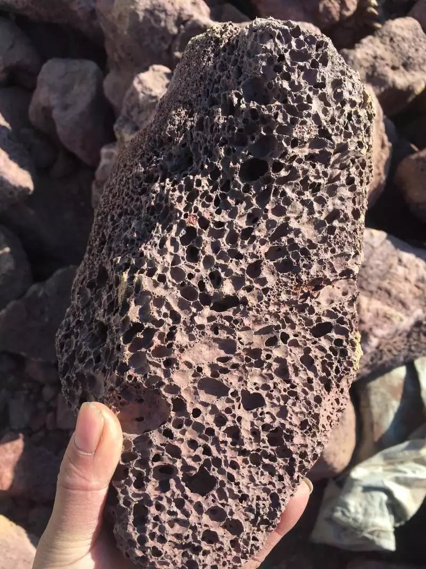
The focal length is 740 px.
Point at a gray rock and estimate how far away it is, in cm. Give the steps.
Location: (72, 107)
Opposite edges: (54, 59), (95, 165)
Size in pixels = √((95 − 54)² + (165 − 59)²) = 114 px
Actual size ≈ 8.0 cm
Depth = focal length × actual size / size in pixels = 740 × 8.0 / 114 = 51.9 cm
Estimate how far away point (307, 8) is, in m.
0.536
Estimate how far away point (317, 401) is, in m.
0.376
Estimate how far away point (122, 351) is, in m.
0.357
